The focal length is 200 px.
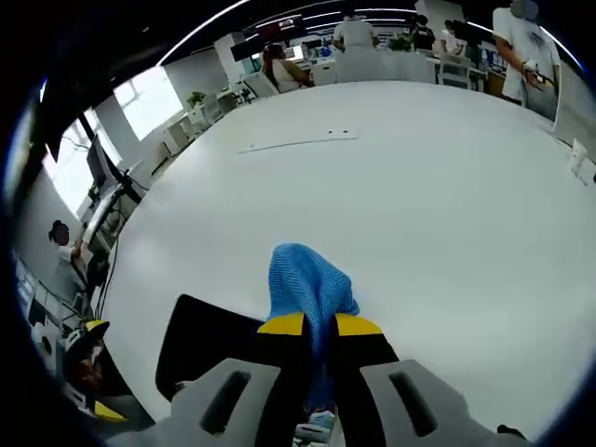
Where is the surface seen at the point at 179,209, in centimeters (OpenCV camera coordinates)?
(-28.5, -3.7, 36.5)

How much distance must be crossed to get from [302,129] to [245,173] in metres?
0.19

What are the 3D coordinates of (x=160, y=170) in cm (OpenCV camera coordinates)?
(-355.4, -134.3, 359.6)

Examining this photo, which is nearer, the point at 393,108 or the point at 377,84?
the point at 393,108

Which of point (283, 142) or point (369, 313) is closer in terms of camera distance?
point (369, 313)

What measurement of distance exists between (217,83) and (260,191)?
601.7 centimetres

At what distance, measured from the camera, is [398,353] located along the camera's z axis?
0.427ft

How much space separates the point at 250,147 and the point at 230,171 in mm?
99

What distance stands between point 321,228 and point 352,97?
56.6 cm

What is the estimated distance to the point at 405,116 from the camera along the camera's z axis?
0.39m

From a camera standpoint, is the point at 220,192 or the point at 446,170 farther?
the point at 220,192

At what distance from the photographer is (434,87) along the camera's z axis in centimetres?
56.5

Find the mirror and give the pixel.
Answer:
(209, 340)

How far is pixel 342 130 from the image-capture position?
1.286ft

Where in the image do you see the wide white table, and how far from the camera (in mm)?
(419, 186), 240 mm

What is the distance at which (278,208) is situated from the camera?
279 mm

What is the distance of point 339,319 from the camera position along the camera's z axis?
94 mm

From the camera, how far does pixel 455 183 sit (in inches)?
8.93

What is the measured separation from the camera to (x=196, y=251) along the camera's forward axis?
269mm

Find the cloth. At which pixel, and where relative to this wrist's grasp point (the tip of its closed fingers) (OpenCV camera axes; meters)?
[307,279], offset (-0.012, -0.024, -0.013)
